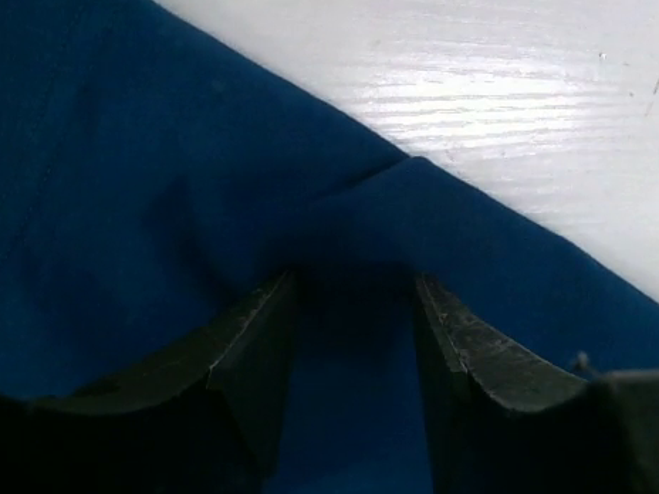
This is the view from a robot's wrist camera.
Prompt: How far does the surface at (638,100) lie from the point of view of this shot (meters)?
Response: 0.156 meters, roughly.

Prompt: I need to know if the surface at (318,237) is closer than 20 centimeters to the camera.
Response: Yes.

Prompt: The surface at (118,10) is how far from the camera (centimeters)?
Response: It's about 13.2 centimeters away.

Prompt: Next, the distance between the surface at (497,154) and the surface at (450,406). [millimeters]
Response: Just about 96 millimeters.

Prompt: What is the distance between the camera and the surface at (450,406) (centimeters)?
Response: I'd say 8.1 centimeters.

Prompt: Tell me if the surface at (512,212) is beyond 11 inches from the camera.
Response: No.

